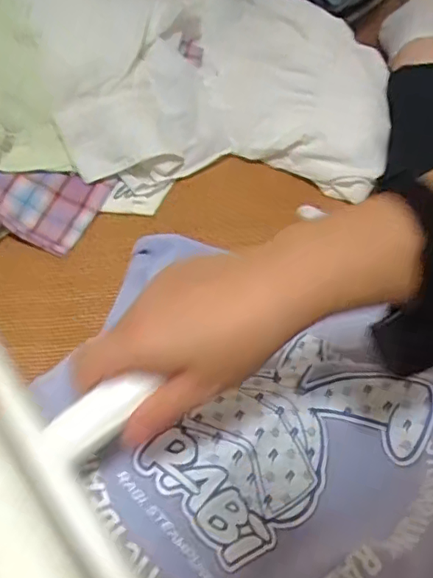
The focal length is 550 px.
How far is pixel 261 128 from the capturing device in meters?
0.68

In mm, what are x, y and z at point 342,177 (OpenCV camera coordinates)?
(155, -139, 670)

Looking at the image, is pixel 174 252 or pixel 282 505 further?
pixel 174 252

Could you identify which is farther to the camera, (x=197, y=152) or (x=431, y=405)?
(x=197, y=152)

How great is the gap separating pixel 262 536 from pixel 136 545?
0.08 metres

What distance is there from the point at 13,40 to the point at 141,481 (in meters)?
0.55

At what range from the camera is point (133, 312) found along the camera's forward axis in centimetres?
28.5

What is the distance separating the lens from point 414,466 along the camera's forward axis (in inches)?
14.90

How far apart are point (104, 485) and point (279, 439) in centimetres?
12.0

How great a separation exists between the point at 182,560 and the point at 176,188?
0.45 m

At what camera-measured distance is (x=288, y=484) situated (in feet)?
1.19

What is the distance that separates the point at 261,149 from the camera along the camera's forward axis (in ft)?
2.26

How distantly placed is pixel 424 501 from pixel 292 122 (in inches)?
18.53

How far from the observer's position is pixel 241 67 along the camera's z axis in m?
0.71

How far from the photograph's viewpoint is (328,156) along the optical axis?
67.1 centimetres

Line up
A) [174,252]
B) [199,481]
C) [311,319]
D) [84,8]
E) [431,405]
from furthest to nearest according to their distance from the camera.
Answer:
[84,8]
[174,252]
[431,405]
[199,481]
[311,319]

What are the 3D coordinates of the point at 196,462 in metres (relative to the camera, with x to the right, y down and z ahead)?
(-0.013, 0.109, 0.347)

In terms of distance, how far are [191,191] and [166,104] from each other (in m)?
0.11

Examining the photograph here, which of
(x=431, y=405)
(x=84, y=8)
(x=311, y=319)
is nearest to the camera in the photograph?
(x=311, y=319)

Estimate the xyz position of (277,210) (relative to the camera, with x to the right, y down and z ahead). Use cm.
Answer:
(7.7, -10.0, 68.7)

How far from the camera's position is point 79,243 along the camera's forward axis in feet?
2.08

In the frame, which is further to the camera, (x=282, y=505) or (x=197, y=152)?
(x=197, y=152)

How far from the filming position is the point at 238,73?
2.294ft
